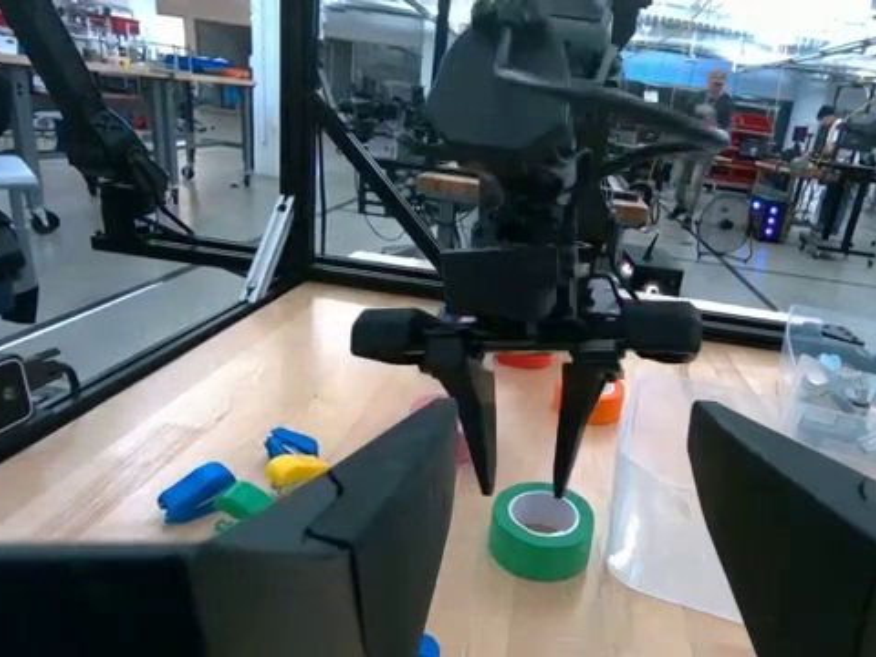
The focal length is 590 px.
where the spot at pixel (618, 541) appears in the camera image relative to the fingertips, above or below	Below.
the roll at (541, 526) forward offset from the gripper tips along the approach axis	194 mm.
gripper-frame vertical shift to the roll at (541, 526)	Down: 178 mm.
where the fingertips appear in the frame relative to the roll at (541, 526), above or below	Above.
